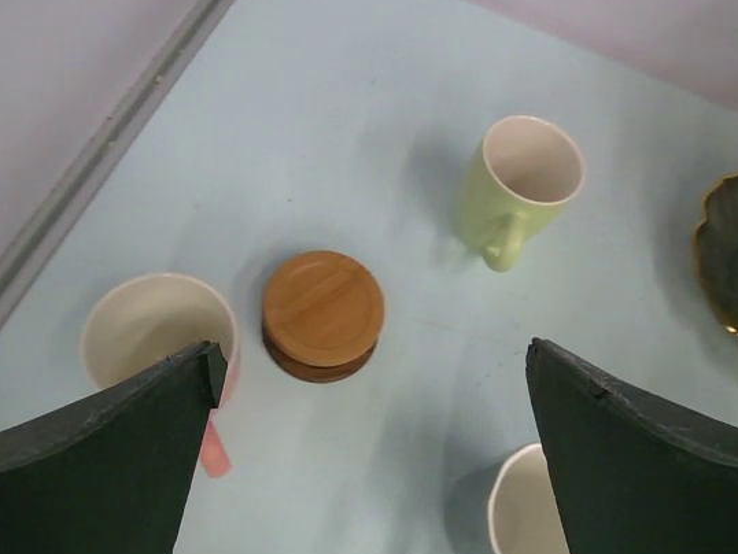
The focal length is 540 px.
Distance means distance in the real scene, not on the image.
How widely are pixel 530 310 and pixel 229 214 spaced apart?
10.53 inches

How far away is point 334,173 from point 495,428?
257 millimetres

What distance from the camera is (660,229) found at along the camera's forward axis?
52.3 centimetres

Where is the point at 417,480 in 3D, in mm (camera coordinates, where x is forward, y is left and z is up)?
(383, -35, -148)

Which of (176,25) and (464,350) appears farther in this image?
(176,25)

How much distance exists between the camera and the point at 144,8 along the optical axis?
0.498 m

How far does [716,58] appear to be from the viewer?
1.882 ft

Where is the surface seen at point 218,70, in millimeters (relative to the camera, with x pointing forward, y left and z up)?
(510, 141, 194)

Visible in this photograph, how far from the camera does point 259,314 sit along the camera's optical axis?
0.417m

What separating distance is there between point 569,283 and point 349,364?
0.219 meters

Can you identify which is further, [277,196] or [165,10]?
[165,10]

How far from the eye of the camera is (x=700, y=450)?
7.2 cm

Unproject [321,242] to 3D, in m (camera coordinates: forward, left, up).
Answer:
(0.453, 0.040, 0.029)

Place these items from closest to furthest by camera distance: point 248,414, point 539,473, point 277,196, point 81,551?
point 81,551, point 539,473, point 248,414, point 277,196

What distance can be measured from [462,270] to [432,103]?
184 millimetres

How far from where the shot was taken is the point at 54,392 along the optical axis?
0.368 metres

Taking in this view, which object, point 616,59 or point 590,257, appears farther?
point 616,59

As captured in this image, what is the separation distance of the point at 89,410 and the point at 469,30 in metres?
0.596

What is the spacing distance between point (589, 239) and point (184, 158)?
14.72 inches

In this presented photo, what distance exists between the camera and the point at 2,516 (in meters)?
0.066

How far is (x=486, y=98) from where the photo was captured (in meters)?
0.554

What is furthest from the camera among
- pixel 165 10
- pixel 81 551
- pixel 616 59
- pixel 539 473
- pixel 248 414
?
pixel 616 59

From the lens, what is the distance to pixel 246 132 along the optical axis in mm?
487
